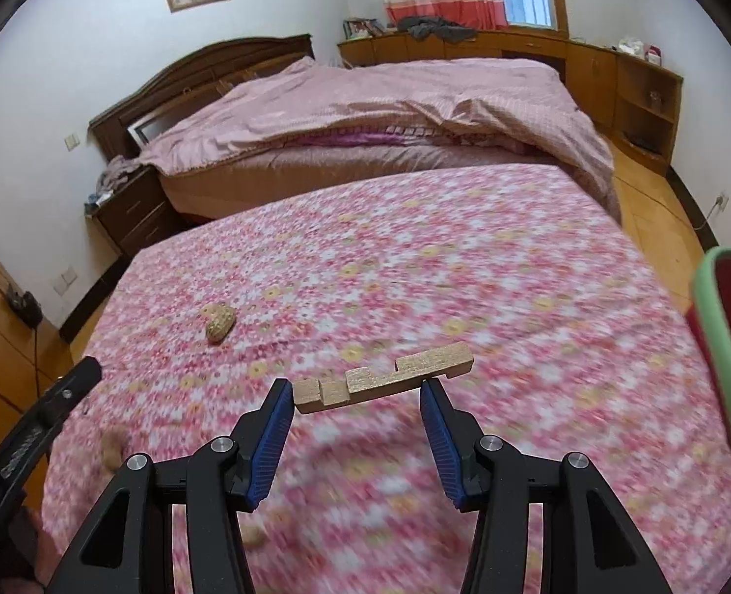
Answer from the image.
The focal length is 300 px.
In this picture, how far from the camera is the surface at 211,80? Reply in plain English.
It's about 60.1 inches away.

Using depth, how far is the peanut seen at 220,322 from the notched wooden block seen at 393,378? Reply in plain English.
They're about 5.5 inches apart.

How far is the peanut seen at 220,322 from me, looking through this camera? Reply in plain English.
7.8 inches.

